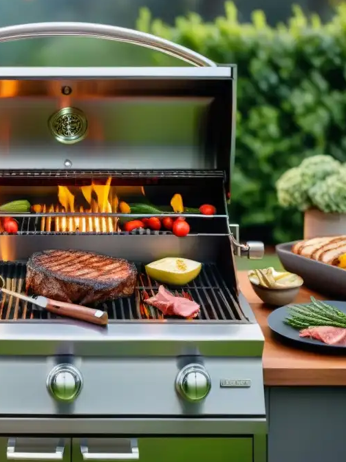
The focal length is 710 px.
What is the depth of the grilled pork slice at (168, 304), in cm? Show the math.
Edge pixels: (153, 295), (197, 316)
Real span ≈ 17.4 cm
Span in the image = √((197 - 153)² + (316 - 295)²) = 49 px
Depth = focal length × real span / span in the image = 710 × 17.4 / 49 = 252.1 cm
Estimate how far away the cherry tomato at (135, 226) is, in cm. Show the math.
Edge pixels: (123, 228), (143, 222)
Real span ≈ 8.9 cm
Span in the image = √((143 - 123)² + (228 - 222)²) = 21 px
Depth = focal length × real span / span in the image = 710 × 8.9 / 21 = 300.9 cm
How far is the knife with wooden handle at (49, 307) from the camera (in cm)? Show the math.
Edge pixels: (2, 292), (108, 319)
Real span ≈ 38.6 cm
Span in the image = √((108 - 2)² + (319 - 292)²) = 109 px
Depth = focal length × real span / span in the image = 710 × 38.6 / 109 = 251.4 cm
